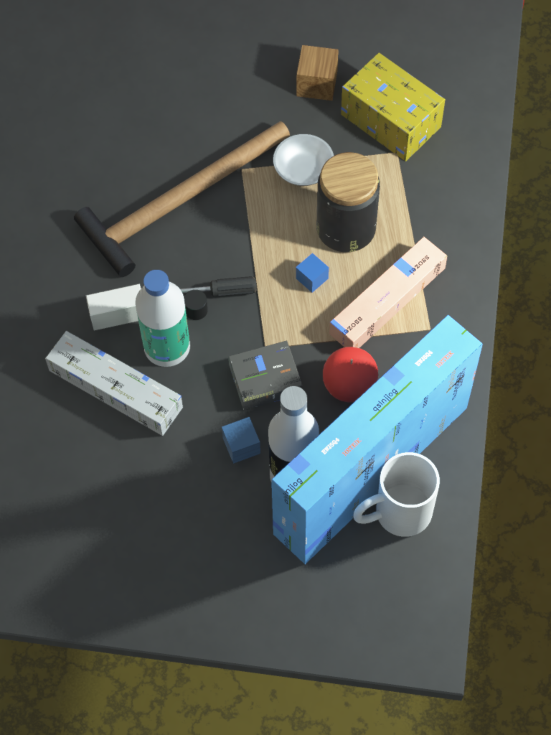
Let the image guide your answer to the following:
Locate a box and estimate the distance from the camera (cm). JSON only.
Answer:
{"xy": [392, 106], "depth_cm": 209.4}

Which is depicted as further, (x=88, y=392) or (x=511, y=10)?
(x=511, y=10)

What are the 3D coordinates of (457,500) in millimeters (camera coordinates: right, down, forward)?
(228, 167, 1914)

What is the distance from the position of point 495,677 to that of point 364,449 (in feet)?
3.672

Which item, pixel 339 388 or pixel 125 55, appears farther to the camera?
pixel 125 55

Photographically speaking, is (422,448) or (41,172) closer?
(422,448)

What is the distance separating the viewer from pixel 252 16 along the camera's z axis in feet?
7.377

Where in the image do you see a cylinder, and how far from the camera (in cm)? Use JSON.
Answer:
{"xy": [196, 304], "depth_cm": 200.6}

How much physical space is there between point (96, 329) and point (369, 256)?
380mm

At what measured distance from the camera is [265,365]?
6.458 feet

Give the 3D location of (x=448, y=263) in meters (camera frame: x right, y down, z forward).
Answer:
(0.234, -0.140, 2.063)

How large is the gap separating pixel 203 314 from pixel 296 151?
0.286m

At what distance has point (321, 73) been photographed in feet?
7.019

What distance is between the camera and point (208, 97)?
2.186 meters

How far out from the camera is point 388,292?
6.566ft

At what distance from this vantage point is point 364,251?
81.49 inches

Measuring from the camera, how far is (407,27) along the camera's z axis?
2237mm

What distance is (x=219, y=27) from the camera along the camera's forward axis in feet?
7.351

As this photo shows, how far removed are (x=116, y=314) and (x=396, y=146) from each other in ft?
1.513
